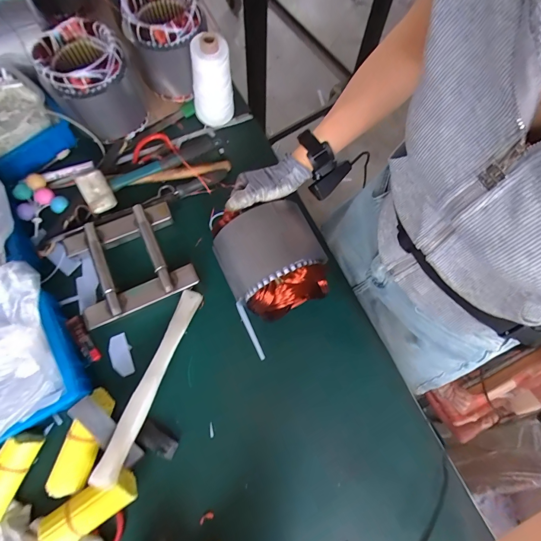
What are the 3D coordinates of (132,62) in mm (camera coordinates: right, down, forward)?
(-245, -369, 579)

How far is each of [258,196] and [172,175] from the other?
25.0cm

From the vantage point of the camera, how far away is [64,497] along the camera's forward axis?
45.4cm

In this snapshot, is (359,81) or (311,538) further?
(311,538)

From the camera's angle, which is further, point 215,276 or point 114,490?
point 215,276

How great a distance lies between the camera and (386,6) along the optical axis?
1.15 metres

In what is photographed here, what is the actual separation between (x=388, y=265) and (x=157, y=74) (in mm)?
540

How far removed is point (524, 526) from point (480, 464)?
2.262 feet

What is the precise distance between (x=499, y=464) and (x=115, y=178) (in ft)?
3.55

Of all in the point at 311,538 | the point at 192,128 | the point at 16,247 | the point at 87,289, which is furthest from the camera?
the point at 192,128

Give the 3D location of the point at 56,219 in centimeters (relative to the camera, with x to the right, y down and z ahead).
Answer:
(-39.0, -9.3, 59.5)

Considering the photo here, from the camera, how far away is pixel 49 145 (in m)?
0.62

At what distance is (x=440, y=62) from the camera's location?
22.8cm

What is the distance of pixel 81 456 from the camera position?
18.44 inches

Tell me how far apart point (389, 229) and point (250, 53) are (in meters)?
0.81

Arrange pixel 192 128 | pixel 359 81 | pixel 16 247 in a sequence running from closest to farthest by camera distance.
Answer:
pixel 359 81, pixel 16 247, pixel 192 128

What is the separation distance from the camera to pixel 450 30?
0.22 meters

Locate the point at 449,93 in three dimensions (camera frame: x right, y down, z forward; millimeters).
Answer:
(127, -125, 231)

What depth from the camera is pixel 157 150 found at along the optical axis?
25.63 inches

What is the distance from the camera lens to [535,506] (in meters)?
0.95

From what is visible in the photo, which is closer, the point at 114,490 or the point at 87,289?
the point at 114,490

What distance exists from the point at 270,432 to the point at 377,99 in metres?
0.52

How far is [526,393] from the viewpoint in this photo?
74.7cm
